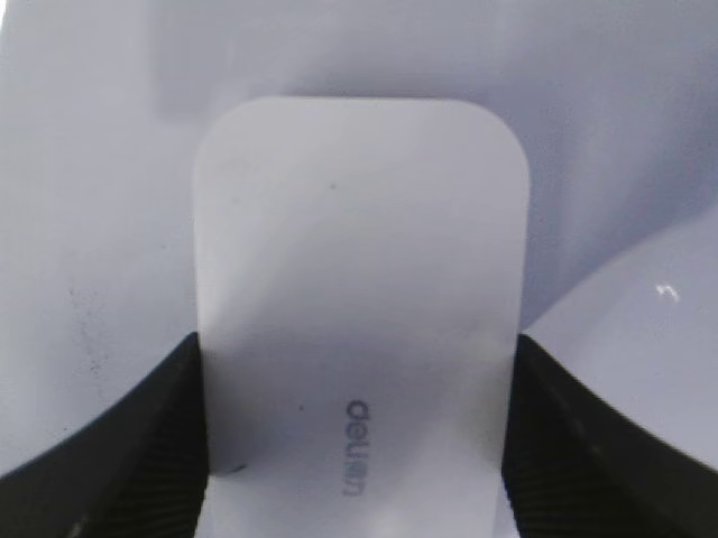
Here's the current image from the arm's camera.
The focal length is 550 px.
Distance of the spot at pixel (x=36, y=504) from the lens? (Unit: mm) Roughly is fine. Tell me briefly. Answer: Roughly 63 millimetres.
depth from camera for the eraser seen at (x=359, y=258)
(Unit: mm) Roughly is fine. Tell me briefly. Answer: Looks like 99 millimetres.
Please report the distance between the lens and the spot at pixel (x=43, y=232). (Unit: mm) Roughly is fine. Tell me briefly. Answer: Estimated at 129 millimetres.
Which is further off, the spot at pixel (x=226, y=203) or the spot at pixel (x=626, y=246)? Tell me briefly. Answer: Probably the spot at pixel (x=626, y=246).
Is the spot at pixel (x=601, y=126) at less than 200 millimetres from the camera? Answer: Yep
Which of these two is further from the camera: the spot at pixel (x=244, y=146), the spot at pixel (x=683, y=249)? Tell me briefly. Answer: the spot at pixel (x=683, y=249)
